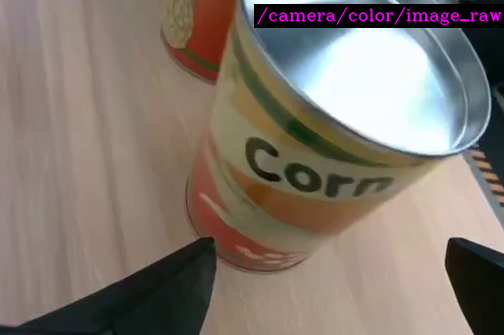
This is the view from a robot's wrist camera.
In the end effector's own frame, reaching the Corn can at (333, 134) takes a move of 0cm left, 4cm up and 1cm back.
